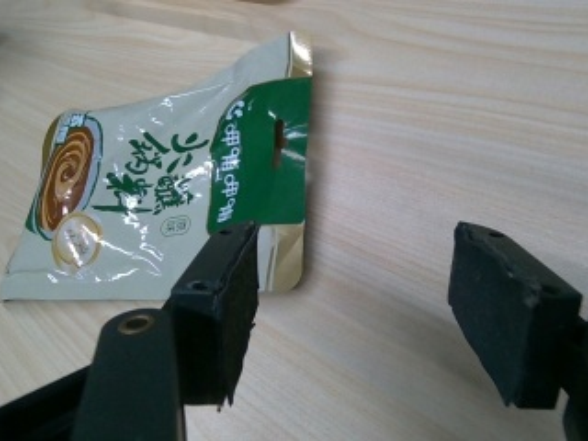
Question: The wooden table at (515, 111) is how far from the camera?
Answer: Its depth is about 0.150 meters.

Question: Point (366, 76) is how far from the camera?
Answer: Its depth is about 0.187 meters.

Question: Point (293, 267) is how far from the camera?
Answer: Its depth is about 0.155 meters.

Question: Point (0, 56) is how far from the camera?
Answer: Its depth is about 0.362 meters.

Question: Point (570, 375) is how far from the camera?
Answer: Its depth is about 0.067 meters.

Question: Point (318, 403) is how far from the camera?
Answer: Its depth is about 0.137 meters.

